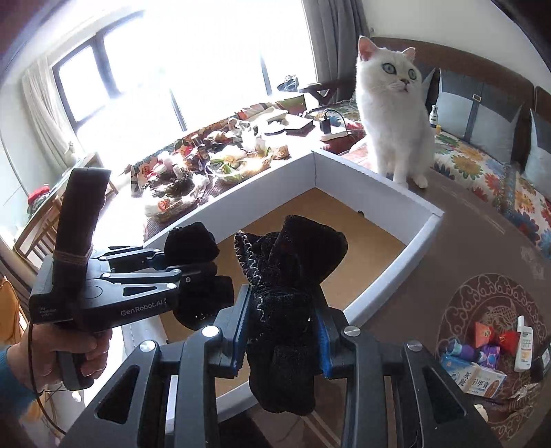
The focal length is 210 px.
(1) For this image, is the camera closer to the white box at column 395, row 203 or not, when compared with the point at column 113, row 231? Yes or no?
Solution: Yes
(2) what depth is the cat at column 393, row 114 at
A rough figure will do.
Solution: Its depth is about 291 millimeters.
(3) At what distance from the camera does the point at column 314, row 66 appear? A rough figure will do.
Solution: That's 1288 millimeters.
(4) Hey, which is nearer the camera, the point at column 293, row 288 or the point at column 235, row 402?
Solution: The point at column 293, row 288 is closer.
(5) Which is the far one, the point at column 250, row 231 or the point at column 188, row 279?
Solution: The point at column 250, row 231 is more distant.
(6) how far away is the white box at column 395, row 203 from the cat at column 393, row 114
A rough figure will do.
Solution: Looks like 164 millimeters.
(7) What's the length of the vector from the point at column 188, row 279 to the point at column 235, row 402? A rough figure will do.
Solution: That's roughly 125 millimeters.
